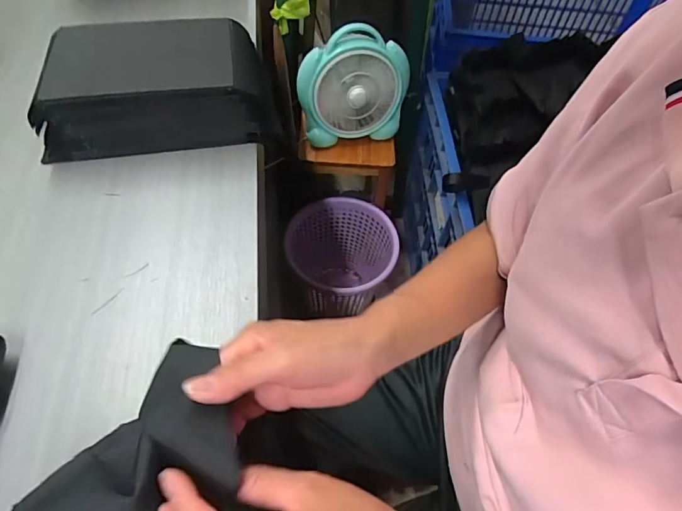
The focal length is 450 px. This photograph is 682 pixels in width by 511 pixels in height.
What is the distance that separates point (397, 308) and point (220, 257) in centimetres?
23.6

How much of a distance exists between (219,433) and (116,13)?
2.803 ft

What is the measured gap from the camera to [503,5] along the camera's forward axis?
1681 mm

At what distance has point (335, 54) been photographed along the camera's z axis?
2.886 feet

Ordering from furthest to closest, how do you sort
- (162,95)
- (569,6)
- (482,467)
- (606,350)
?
(569,6), (162,95), (482,467), (606,350)

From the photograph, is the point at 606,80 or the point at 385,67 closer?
the point at 606,80

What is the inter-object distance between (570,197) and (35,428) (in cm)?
46.3

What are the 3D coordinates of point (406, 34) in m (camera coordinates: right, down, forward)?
(0.143, -0.485, 0.989)

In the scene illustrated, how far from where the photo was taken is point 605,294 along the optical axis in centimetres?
24.2

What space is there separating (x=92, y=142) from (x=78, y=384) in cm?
29.7

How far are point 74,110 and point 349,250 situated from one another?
80.1cm

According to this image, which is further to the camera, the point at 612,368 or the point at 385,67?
the point at 385,67

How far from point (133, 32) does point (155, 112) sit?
111 mm

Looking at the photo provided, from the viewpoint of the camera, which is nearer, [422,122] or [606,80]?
[606,80]

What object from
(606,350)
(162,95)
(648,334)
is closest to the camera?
(648,334)

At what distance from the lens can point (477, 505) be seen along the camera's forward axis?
0.391 meters

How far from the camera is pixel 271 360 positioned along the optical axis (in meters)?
0.288

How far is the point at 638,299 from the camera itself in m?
0.222

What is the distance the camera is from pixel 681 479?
8.06 inches

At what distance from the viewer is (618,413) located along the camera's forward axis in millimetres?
236

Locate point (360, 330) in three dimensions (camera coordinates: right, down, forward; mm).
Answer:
(14, 52, 316)

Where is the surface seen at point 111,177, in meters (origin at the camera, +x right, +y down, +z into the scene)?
(-0.283, -0.096, 0.555)

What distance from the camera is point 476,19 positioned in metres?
1.725
